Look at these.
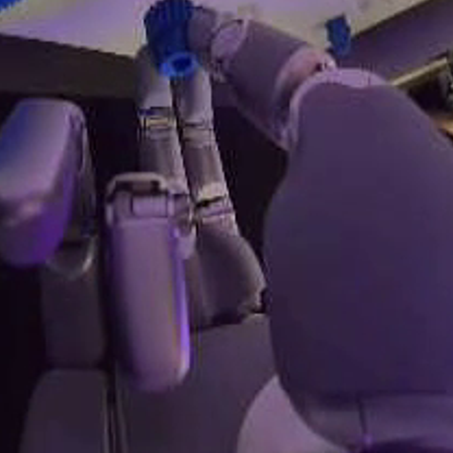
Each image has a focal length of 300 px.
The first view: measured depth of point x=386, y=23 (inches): 10
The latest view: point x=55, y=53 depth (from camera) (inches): 6
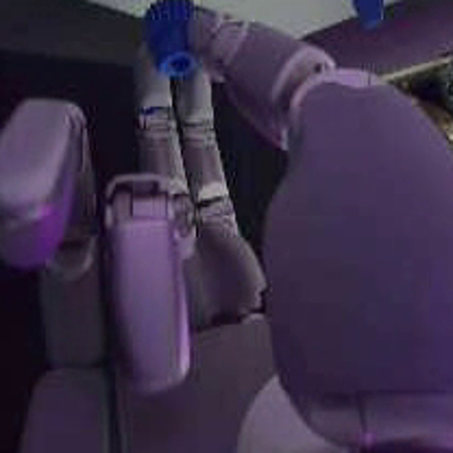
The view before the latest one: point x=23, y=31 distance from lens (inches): 4
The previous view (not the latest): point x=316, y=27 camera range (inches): 9
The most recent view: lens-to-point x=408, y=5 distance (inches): 8
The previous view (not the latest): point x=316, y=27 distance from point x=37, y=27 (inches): 8
